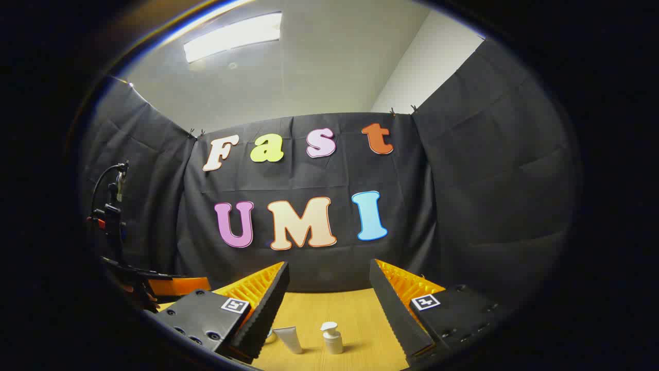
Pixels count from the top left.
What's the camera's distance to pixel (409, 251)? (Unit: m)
0.829 m

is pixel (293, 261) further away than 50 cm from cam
Yes

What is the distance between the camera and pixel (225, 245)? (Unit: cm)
82.9 cm

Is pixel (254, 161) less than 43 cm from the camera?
No

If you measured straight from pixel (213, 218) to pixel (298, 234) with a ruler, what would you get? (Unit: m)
0.597 m

